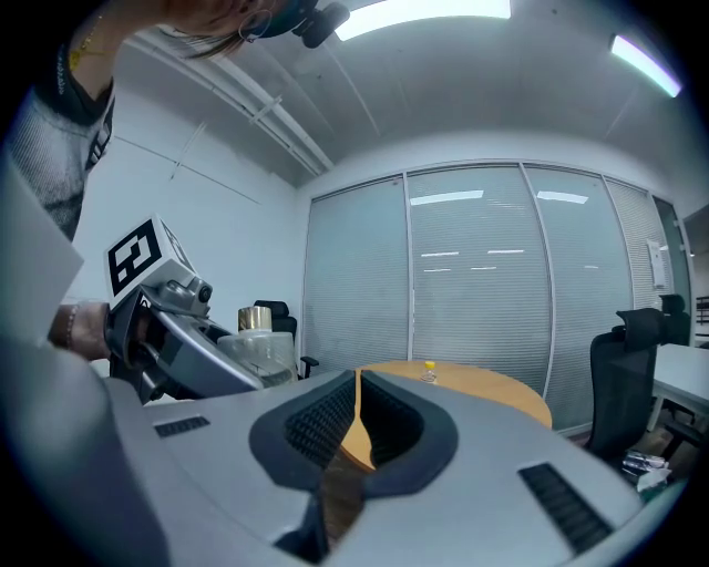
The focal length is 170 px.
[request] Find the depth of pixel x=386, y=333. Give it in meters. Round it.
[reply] Somewhere near 1.30 m.
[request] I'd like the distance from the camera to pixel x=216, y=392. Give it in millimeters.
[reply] I'd say 79 mm.
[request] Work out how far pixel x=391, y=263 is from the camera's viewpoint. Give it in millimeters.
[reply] Roughly 1353 mm from the viewpoint.
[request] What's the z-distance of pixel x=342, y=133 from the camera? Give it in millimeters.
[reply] The depth is 1780 mm.
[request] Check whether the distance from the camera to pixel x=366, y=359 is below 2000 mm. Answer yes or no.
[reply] Yes.
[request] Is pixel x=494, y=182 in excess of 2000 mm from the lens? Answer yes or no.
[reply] No.
